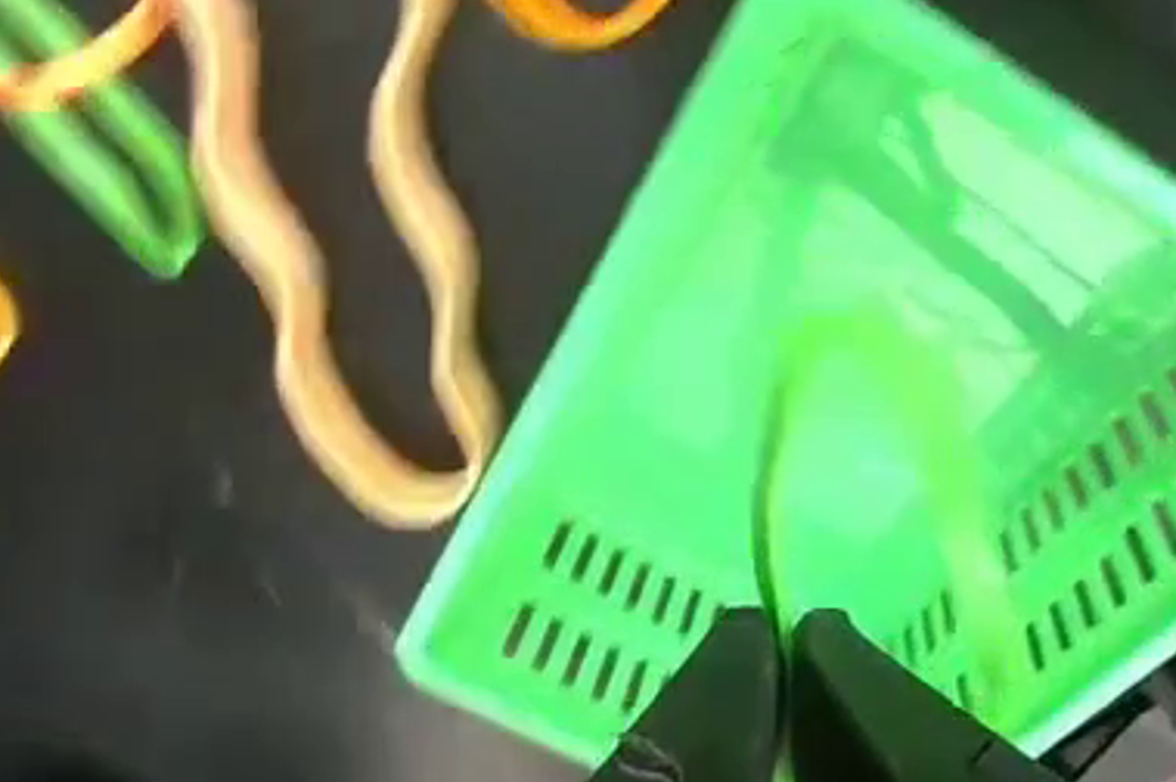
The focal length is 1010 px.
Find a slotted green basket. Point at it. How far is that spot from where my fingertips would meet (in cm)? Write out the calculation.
Where the fingertips would meet: pixel (798, 663), depth ≈ 10.9 cm
Slotted green basket: pixel (1112, 432), depth ≈ 19.4 cm
Forward = object depth − fingertip depth = 19.4 − 10.9 = 8.5 cm
Right of the fingertips ≈ 6.9 cm
Down from the fingertips ≈ -3.0 cm
Total distance = √(forward² + right² + down²) = √(8.5² + 6.9² + (-3.0)²) = 11.4 cm
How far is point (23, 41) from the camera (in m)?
0.19
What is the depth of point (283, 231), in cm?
20.8
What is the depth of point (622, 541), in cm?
23.2
